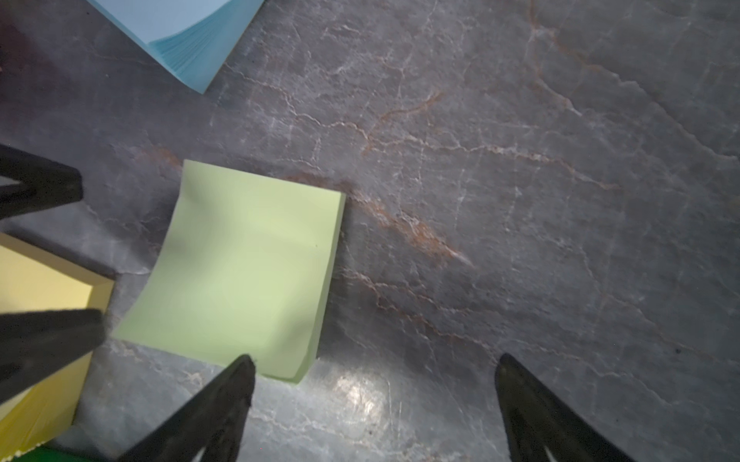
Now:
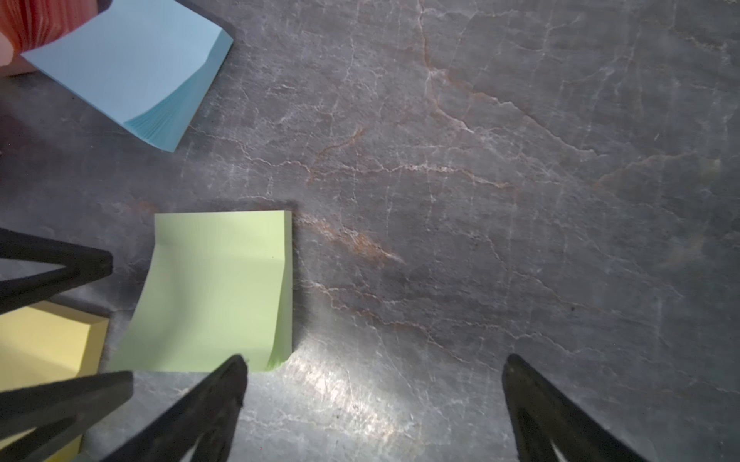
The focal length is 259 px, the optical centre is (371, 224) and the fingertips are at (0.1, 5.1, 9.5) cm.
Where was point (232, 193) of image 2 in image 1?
[269, 153]
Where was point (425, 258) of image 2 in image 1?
[499, 264]
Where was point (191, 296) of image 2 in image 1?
[212, 270]
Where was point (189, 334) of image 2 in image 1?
[205, 316]
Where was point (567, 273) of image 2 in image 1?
[678, 307]
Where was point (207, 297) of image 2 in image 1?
[231, 273]
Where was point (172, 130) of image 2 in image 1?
[205, 64]
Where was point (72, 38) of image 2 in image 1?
out of view
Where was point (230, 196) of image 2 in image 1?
[266, 156]
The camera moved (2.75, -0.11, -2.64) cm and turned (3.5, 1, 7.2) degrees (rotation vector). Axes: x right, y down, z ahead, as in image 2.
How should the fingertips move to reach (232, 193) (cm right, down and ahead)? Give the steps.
Match in image 1: (269, 153)
Lens distortion: small
Corrected for the turn = (269, 153) rotated by (-3.5, -1, -7.2) degrees = (258, 183)
Shift in x = 258 − 232 = 26 px
Pixels from centre = 258 − 371 = -113 px
Depth = (focal length × move right − pixels from centre × move ahead) / shift = (259 × 2.75 − (-113) × (-2.64)) / 26 = (712.25 − 298.32) / 26 = 413.93 / 26 = 15.9 cm
Right of the camera = (x − centre x) × depth / focal length = (232 − 371) × 15.9 / 259 = -8.5 cm
Down from the camera = (y − centre y) × depth / focal length = (193 − 224) × 15.9 / 259 = -1.9 cm
From the fingertips = (right, down, depth) − fingertips = (-8.5, -1.9, 15.9) − (0.1, 5.1, 9.5) = (-8.6, -7.0, 6.4) cm
Between the fingers? no
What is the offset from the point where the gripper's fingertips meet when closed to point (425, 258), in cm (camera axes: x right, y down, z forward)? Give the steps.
Match in image 1: (499, 264)
Lens distortion: small
Corrected for the turn = (499, 264) rotated by (-3.5, -1, -7.2) degrees = (500, 264)
Shift in x = 500 − 425 = 75 px
Pixels from centre = 500 − 371 = 129 px
Depth = (focal length × move right − pixels from centre × move ahead) / shift = (259 × 2.75 − 129 × (-2.64)) / 75 = (712.25 − (-340.56)) / 75 = 1052.81 / 75 = 14.0 cm
Right of the camera = (x − centre x) × depth / focal length = (425 − 371) × 14.0 / 259 = 2.9 cm
Down from the camera = (y − centre y) × depth / focal length = (258 − 224) × 14.0 / 259 = 1.8 cm
From the fingertips = (right, down, depth) − fingertips = (2.9, 1.8, 14.0) − (0.1, 5.1, 9.5) = (2.8, -3.3, 4.5) cm
Between the fingers? no
